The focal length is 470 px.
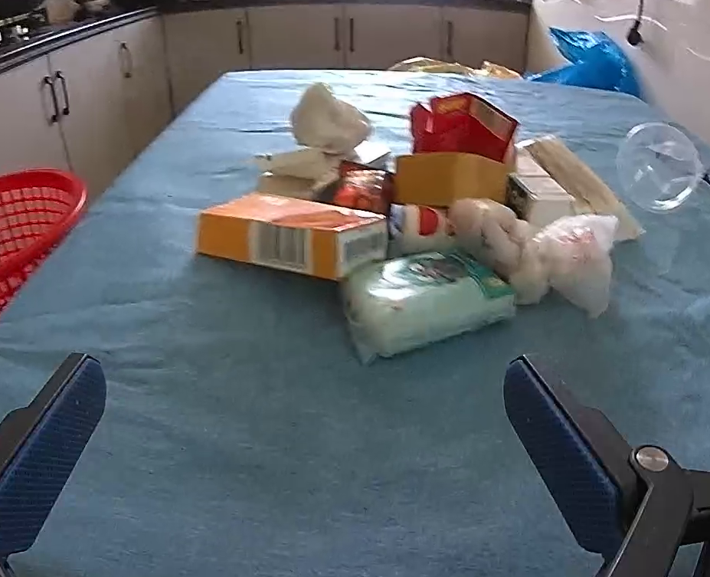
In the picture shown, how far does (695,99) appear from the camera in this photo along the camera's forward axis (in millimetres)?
640

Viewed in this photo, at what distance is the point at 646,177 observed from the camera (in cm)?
39.1

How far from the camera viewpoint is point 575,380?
20.3 centimetres

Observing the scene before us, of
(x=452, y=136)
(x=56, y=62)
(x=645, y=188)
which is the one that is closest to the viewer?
(x=452, y=136)

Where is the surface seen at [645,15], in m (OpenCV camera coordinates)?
(0.647, -0.543, 0.740)

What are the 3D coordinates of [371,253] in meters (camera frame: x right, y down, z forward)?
(0.008, -0.018, 0.237)

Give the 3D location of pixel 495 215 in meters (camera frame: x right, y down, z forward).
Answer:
(0.075, -0.037, 0.239)

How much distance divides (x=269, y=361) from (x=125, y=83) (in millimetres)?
1513

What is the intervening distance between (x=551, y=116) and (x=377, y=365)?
46.1cm

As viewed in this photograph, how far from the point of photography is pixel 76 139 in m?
1.108

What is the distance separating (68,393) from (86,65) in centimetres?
139.2

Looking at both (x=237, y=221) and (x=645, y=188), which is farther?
(x=645, y=188)

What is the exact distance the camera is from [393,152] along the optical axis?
1.352 feet

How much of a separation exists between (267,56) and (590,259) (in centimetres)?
167.9

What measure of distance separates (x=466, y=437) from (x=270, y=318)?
0.364 ft

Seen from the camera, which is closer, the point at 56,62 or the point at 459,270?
the point at 459,270

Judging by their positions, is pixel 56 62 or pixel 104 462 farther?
pixel 56 62

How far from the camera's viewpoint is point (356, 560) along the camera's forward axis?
5.44 inches

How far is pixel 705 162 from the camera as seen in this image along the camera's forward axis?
44.3 centimetres

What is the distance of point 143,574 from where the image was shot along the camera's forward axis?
0.408ft

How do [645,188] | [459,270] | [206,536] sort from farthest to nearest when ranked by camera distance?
[645,188] → [459,270] → [206,536]

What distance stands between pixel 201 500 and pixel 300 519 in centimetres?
3.6

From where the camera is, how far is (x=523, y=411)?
0.342ft
